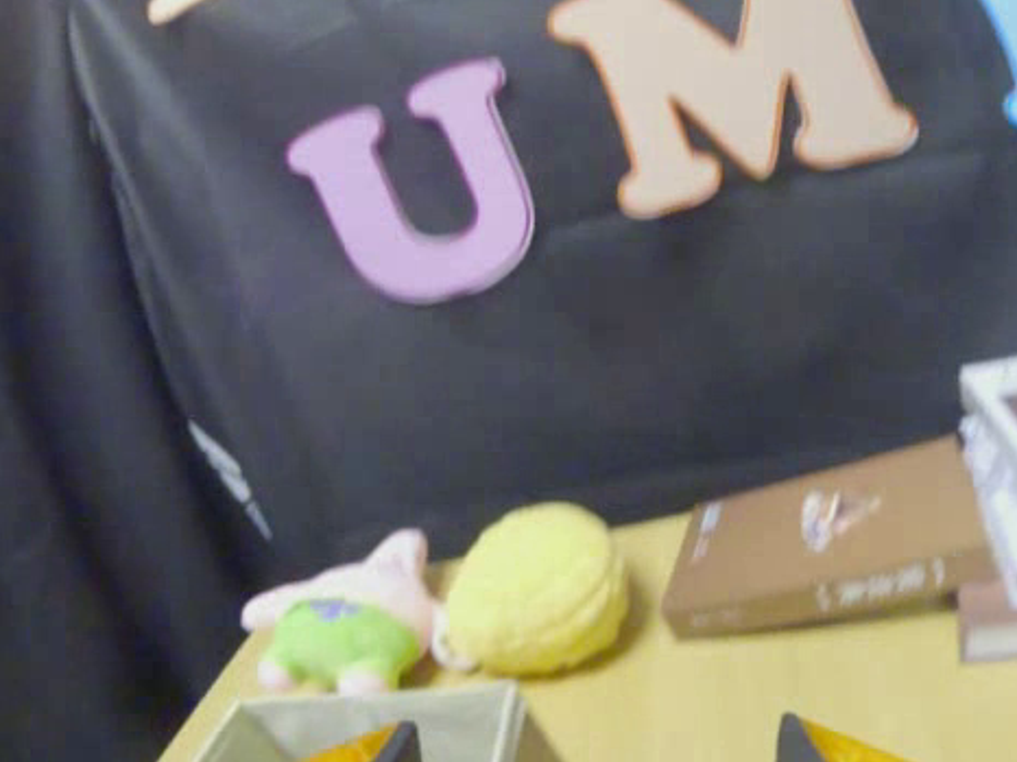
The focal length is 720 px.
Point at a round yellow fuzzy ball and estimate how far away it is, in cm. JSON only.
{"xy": [535, 601], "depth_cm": 55.5}
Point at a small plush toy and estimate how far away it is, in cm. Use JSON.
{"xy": [352, 623], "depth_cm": 58.3}
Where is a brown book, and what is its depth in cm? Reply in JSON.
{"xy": [856, 540], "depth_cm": 55.0}
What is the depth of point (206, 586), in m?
0.91
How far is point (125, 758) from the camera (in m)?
0.69
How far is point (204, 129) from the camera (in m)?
0.84
